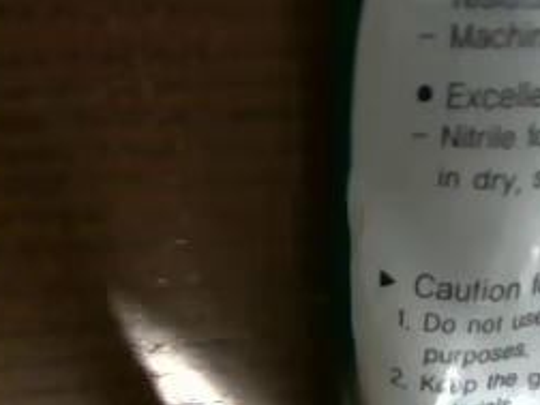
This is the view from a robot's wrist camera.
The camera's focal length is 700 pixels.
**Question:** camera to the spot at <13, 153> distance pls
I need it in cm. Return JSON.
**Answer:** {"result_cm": 7.1}

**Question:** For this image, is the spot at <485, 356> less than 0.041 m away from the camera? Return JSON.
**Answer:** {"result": false}

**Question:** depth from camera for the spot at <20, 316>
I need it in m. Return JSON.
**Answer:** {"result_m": 0.078}

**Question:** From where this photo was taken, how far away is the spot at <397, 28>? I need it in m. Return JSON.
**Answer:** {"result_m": 0.073}

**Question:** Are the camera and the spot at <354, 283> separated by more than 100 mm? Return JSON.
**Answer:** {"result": false}

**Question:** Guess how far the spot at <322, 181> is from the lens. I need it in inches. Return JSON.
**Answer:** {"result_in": 3.2}

